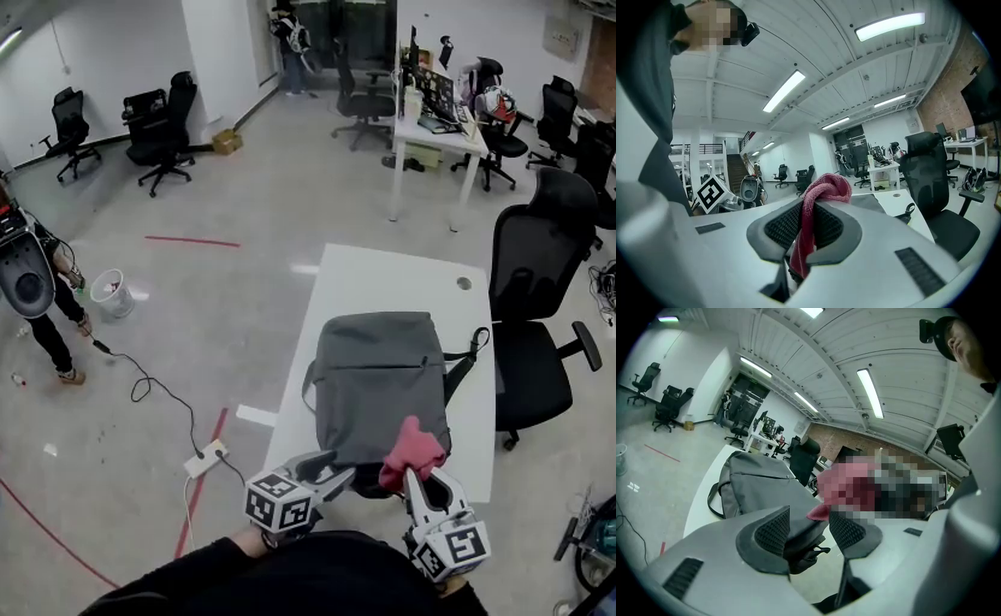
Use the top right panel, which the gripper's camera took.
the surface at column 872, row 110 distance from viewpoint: 3.42 m
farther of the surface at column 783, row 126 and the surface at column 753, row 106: the surface at column 783, row 126
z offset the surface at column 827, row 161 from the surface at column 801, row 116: 1.01 m
